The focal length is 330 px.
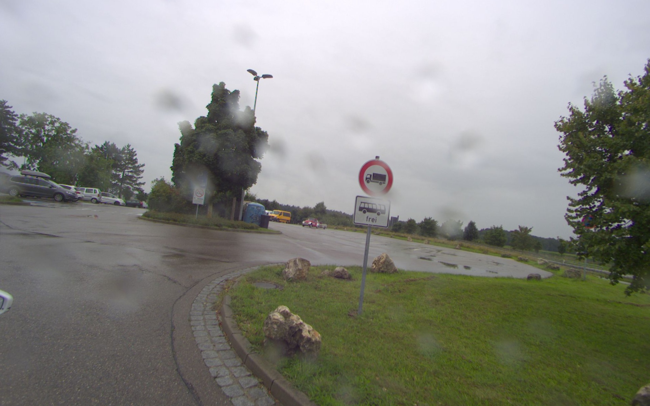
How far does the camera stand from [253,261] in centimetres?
867

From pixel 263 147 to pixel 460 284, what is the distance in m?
13.8

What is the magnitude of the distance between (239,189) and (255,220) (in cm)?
235

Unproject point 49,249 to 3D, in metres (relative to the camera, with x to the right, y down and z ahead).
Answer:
(-5.93, 0.76, 7.15)

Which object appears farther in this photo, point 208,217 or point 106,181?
point 106,181

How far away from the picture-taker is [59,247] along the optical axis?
7427mm

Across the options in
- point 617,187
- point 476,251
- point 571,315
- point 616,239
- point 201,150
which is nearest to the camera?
point 616,239

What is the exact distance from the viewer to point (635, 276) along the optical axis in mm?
5654

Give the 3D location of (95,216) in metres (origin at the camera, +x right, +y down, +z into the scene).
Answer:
(-11.29, 0.21, 16.30)

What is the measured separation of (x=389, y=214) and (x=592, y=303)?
290 inches

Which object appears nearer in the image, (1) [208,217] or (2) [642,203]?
(2) [642,203]

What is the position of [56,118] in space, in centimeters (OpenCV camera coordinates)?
(-4936, -1646, 6094)

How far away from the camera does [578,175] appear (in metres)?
6.79

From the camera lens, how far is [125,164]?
6672 cm

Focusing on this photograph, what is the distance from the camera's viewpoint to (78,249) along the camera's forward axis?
24.3ft

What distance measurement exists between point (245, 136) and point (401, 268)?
1242 centimetres

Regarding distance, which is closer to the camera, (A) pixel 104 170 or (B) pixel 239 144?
(B) pixel 239 144

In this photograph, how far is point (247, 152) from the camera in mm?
19144

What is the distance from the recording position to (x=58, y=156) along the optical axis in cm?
5528

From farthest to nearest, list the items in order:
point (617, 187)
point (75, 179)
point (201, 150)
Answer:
point (75, 179), point (201, 150), point (617, 187)

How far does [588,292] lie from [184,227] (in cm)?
1611

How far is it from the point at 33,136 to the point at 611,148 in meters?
79.8

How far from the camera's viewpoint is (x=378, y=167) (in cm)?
538
